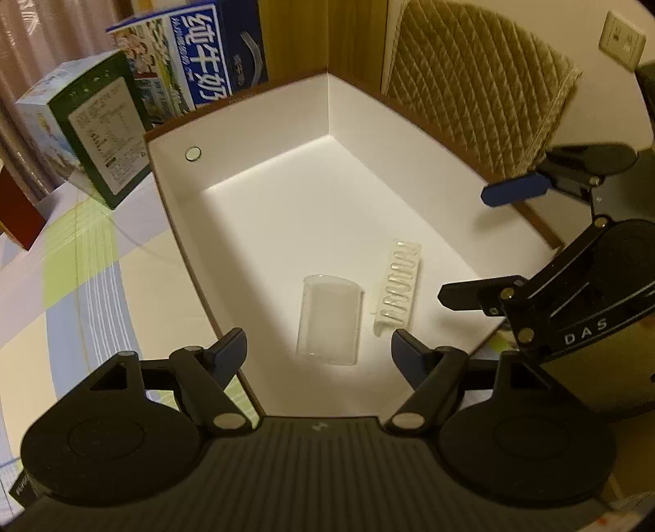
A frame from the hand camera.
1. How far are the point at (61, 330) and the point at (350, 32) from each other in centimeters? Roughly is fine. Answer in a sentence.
I'd say 82 cm.
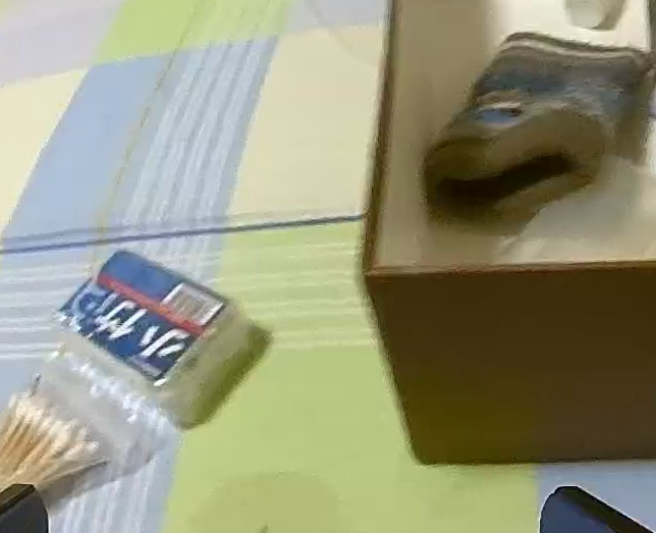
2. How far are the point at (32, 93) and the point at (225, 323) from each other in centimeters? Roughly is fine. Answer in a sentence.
I'd say 31 cm.
